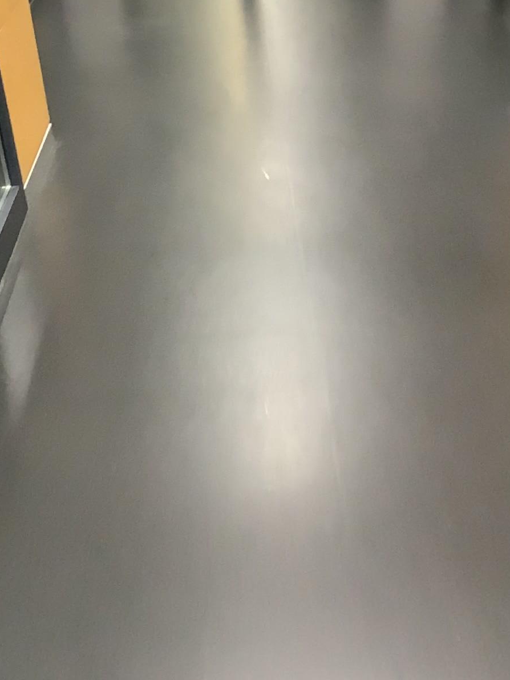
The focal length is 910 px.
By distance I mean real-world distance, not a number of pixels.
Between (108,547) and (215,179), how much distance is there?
163cm

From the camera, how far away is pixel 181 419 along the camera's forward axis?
2.09 metres

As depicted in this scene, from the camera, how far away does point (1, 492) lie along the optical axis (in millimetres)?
1932

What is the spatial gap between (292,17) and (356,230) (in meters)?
2.20

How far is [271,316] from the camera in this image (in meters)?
2.40

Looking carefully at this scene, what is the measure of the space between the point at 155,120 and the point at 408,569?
237cm

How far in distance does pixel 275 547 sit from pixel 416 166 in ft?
5.67

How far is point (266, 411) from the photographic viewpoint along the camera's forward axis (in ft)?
6.89

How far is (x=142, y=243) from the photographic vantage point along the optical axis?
2759 mm

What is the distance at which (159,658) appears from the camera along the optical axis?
159 cm

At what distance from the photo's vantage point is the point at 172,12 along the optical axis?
4.75 m

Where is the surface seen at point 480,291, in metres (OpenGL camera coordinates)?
(0.60, 0.13, -2.46)

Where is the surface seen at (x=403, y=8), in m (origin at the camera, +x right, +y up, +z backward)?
(0.76, 1.69, -4.56)

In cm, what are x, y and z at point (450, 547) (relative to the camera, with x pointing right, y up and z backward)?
(36, -38, -176)

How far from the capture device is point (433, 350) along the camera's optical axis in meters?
2.26

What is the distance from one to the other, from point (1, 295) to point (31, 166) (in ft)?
2.51

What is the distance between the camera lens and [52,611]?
1675 mm

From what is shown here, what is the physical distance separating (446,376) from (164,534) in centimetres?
78
